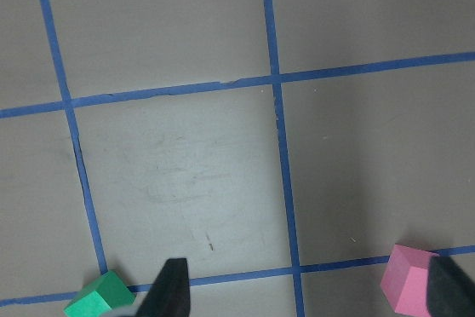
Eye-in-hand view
<question>How far forward until the jaws are level with the green cube at (x=106, y=294)? (in cm) Number only.</question>
<answer>26.9</answer>
<question>Which way should you move, and how far in each direction, so you point directly at the green cube at (x=106, y=294)? (in cm)</question>
<answer>21.8 left; 16.9 down</answer>
<question>If the end effector travels 10 cm straight along where it's pointed, does it stop short of the pink cube at (x=403, y=284)? True or false?</question>
<answer>True</answer>
<question>In the gripper's camera frame: up or down to point at the pink cube at (x=403, y=284)?</question>
<answer>down</answer>
<question>Which side of the fingers is the pink cube at (x=403, y=284) on, and how far over? (in cm)</question>
<answer>12.3 right</answer>
